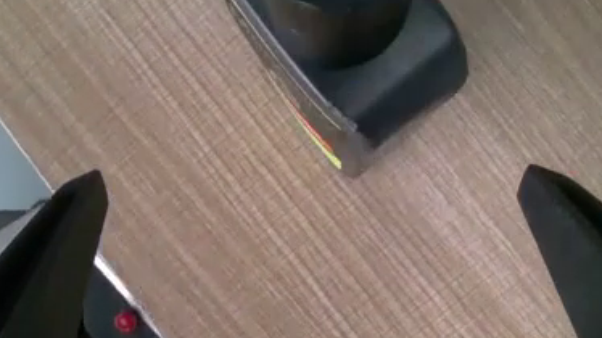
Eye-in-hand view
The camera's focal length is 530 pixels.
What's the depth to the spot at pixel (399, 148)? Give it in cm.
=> About 21.7 centimetres from the camera.
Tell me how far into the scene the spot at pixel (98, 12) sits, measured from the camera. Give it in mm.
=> Maybe 229 millimetres.
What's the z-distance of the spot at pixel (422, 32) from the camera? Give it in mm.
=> 115 millimetres or so.
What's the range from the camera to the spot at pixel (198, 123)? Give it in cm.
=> About 22.2 centimetres.
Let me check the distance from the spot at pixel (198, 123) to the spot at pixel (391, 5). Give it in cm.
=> Around 14.3 centimetres, point to point.
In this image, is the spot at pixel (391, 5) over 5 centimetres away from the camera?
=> yes
